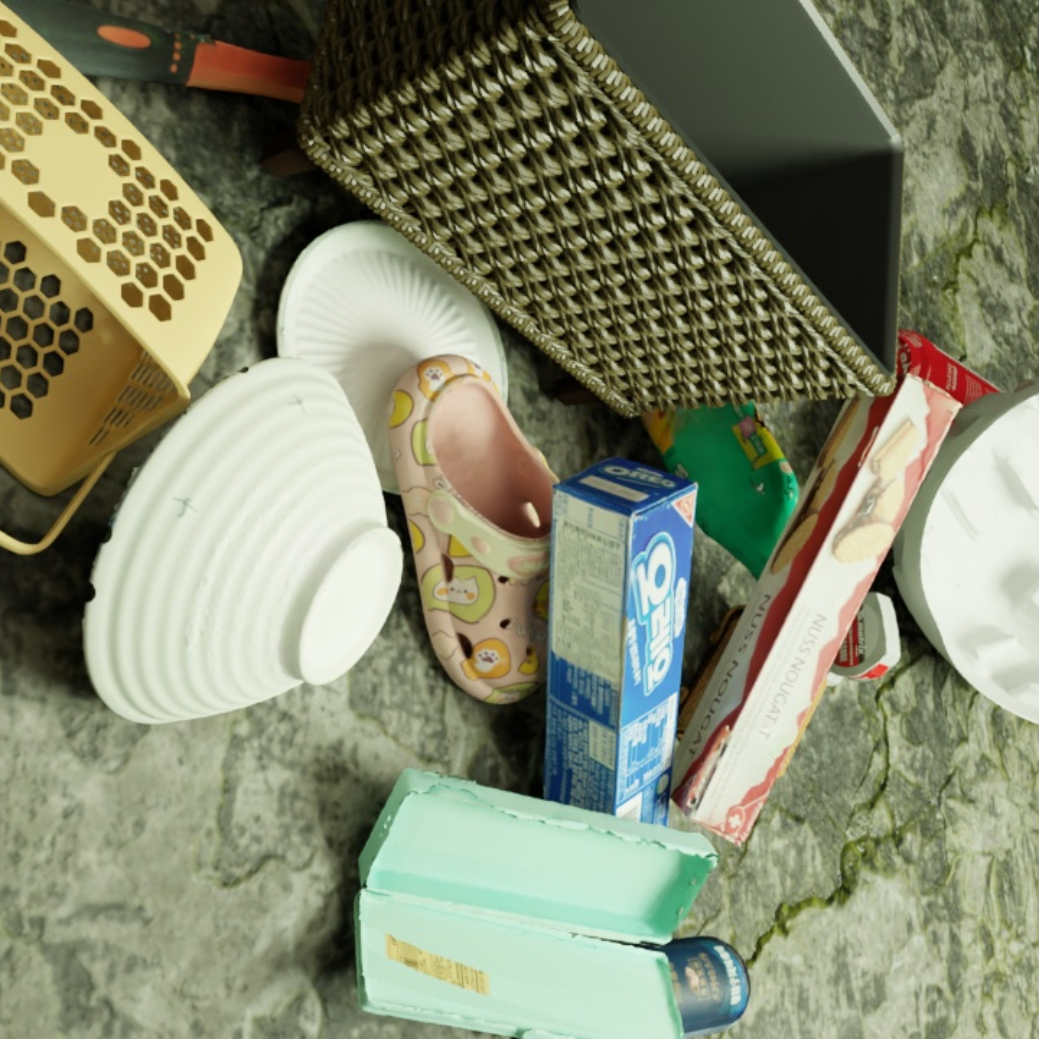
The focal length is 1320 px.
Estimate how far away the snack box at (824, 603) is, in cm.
75.2
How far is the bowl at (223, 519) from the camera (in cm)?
57.8
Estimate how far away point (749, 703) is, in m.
0.83
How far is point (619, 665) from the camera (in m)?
0.68
